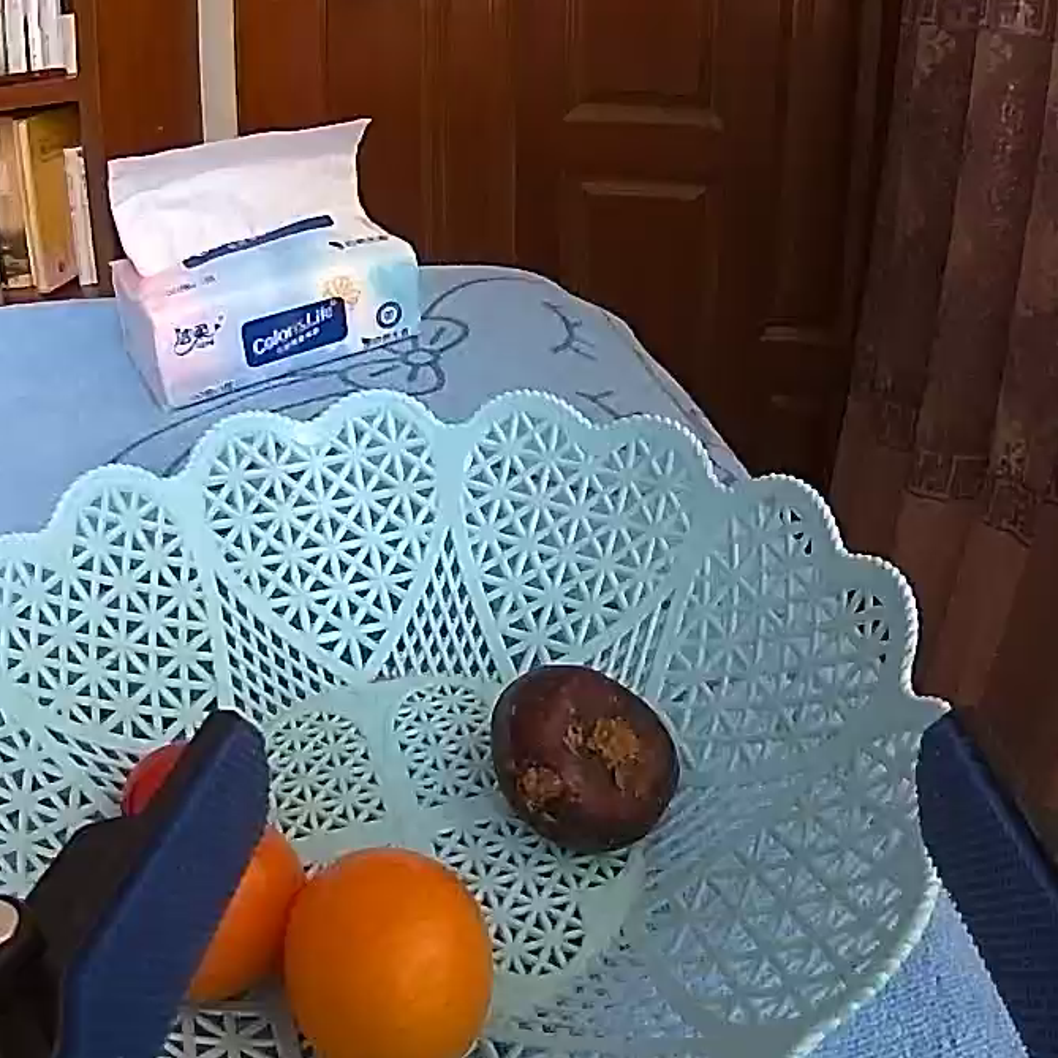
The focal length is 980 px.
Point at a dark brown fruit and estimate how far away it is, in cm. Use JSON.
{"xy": [581, 755], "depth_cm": 19.4}
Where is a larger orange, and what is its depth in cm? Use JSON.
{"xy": [388, 940], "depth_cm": 14.5}
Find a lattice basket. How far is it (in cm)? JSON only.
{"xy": [353, 576], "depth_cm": 26.1}
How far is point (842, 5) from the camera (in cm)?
100.7
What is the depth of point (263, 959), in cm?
15.6
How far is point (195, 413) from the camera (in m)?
0.38
